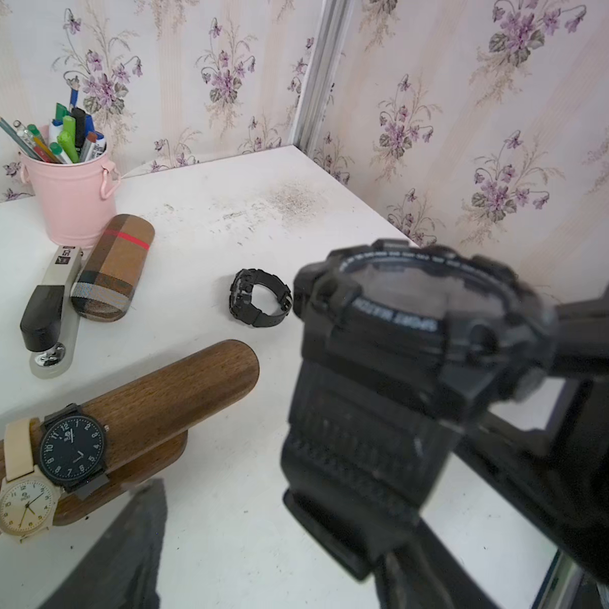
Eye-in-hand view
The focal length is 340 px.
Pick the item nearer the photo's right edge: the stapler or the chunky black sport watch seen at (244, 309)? the chunky black sport watch
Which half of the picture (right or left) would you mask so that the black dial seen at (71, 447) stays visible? right
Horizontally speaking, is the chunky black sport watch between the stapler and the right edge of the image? yes
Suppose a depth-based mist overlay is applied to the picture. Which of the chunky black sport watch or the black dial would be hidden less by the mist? the black dial
